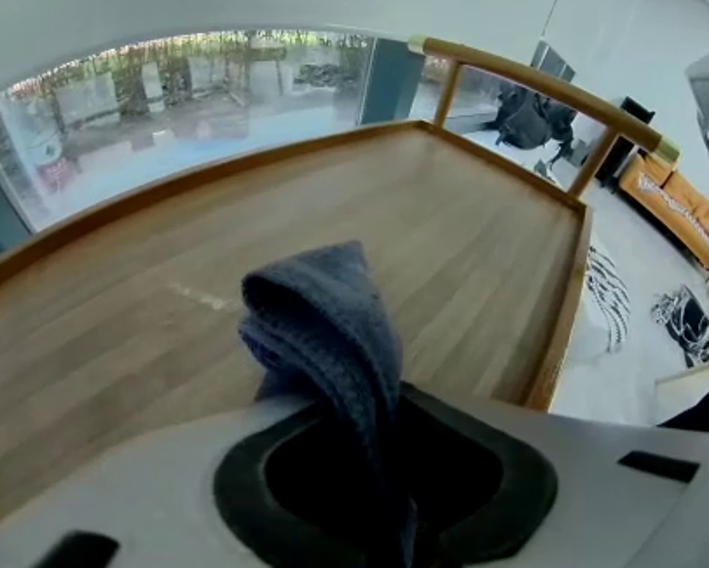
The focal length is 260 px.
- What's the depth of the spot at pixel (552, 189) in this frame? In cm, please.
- 28.3 cm.
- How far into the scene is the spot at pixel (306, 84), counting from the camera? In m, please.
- 0.578 m.
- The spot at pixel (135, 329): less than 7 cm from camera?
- No.
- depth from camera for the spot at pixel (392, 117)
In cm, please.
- It's about 64.6 cm away.
